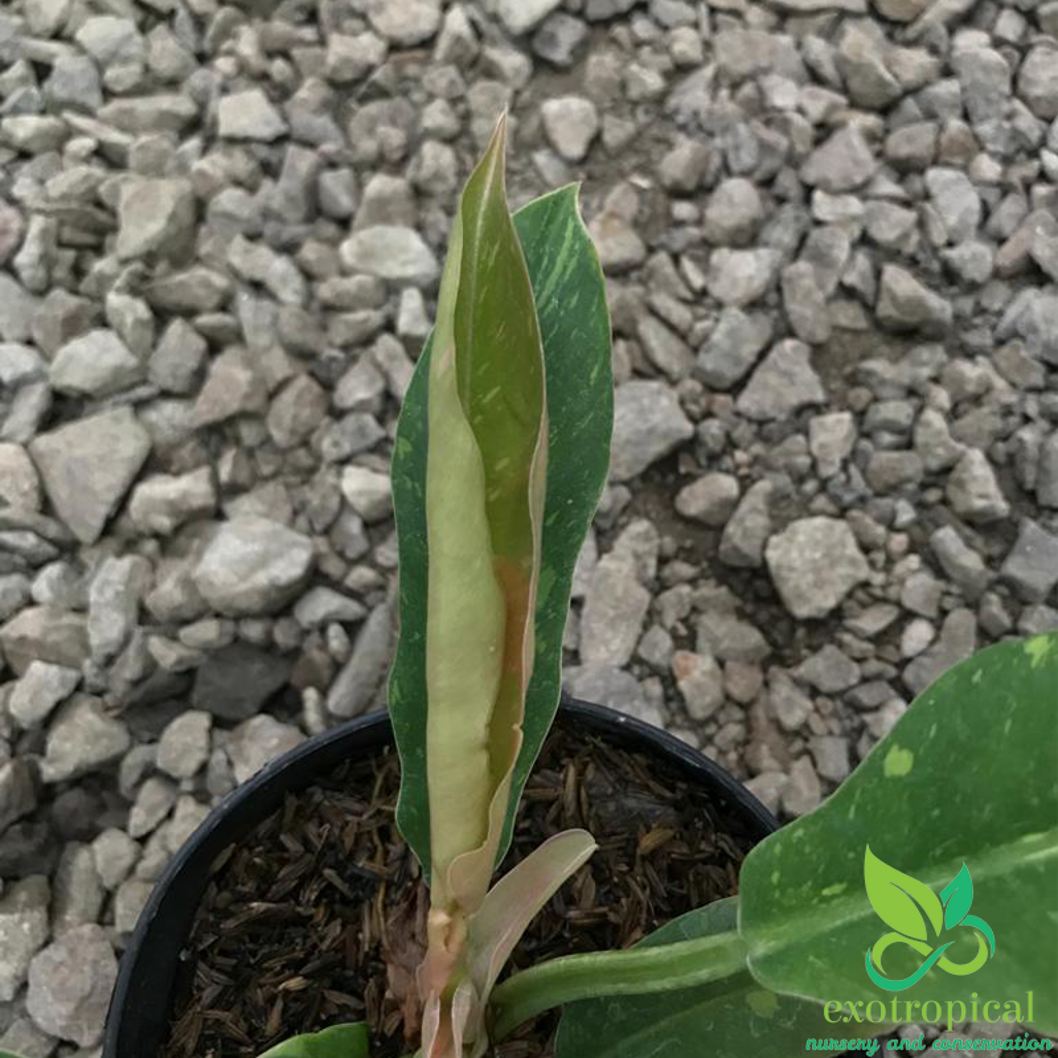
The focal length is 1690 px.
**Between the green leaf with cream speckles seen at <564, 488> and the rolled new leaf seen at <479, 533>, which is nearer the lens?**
the rolled new leaf

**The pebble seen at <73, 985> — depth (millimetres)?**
507 mm

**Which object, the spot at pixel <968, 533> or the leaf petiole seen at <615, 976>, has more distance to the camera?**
the spot at pixel <968, 533>

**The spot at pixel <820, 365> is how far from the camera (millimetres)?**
610 mm

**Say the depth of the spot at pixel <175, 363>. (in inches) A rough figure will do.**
24 in

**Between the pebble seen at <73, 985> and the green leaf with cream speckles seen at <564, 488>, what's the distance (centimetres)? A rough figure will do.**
25 cm

